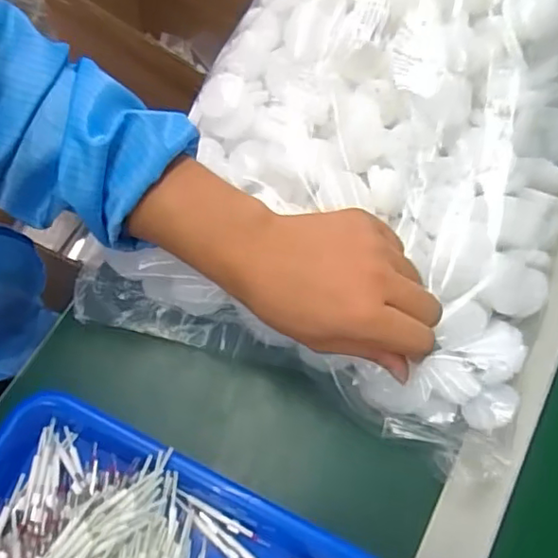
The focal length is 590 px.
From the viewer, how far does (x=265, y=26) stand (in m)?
0.489

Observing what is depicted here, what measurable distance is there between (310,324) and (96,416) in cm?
15.7

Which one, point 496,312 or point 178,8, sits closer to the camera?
point 496,312

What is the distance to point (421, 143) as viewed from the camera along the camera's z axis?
449mm

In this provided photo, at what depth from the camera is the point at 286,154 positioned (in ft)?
1.440

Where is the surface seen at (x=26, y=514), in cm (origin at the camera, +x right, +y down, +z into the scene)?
(-15.8, 14.7, 35.9)

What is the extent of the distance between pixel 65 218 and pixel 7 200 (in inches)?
28.21

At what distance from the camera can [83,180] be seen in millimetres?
337

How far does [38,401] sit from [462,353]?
292 mm

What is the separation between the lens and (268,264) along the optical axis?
0.371 metres

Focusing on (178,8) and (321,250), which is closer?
(321,250)

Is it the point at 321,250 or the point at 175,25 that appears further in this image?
the point at 175,25

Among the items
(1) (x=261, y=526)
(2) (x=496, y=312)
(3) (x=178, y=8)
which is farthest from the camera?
(3) (x=178, y=8)

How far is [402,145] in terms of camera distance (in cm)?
45.8

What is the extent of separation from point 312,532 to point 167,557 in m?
0.090

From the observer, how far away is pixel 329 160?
1.429ft

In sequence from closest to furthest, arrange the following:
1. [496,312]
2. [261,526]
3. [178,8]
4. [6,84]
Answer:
1. [6,84]
2. [261,526]
3. [496,312]
4. [178,8]

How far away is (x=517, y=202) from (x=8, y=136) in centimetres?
36.4

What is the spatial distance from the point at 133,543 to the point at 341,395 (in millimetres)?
169

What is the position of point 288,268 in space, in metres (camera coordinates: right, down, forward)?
(0.006, -0.007, 0.369)

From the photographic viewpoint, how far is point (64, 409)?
393 mm

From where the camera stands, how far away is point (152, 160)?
349 mm

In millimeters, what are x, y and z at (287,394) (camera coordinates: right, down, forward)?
(6, 84, 431)
